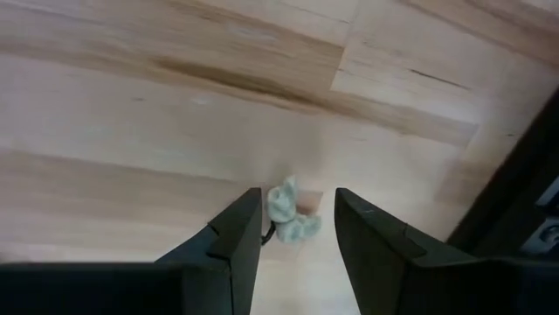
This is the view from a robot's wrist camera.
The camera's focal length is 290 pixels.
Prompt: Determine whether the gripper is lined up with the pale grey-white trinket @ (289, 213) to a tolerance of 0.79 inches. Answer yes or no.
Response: Yes

